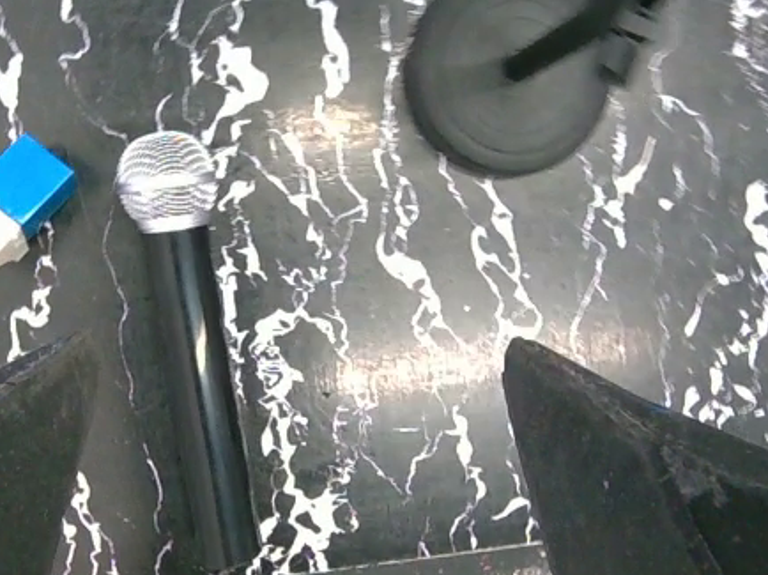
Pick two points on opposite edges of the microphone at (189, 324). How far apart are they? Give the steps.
True size ≈ 23.1 cm
Edge pixels: (157, 131), (230, 566)
Apparent size = √((230 − 157)² + (566 − 131)²) = 441 px
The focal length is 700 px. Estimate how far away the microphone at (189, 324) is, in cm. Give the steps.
Depth = focal length × true size ÷ apparent size = 700 × 23.1 ÷ 441 = 36.7 cm
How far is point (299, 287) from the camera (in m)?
0.395
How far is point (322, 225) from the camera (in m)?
0.392
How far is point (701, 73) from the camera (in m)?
0.396
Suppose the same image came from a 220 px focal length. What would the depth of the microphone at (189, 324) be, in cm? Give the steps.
Depth = focal length × true size ÷ apparent size = 220 × 23.1 ÷ 441 = 11.5 cm
